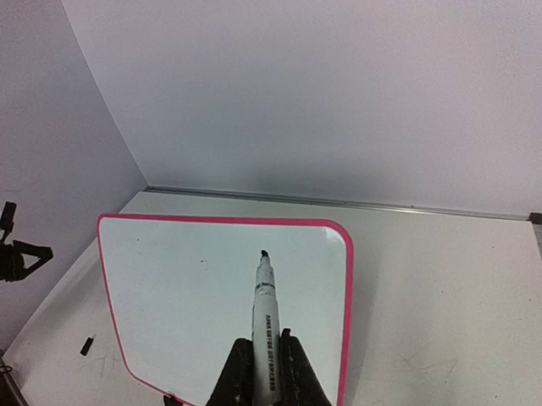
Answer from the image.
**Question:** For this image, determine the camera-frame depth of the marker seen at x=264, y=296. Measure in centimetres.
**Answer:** About 10.7cm.

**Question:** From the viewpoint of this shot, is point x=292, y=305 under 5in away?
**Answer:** no

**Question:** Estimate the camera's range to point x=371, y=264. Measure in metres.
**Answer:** 0.482m from the camera.

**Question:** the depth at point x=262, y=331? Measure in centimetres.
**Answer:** Maybe 8.9cm.

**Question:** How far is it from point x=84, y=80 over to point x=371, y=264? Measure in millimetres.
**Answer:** About 915mm apart.

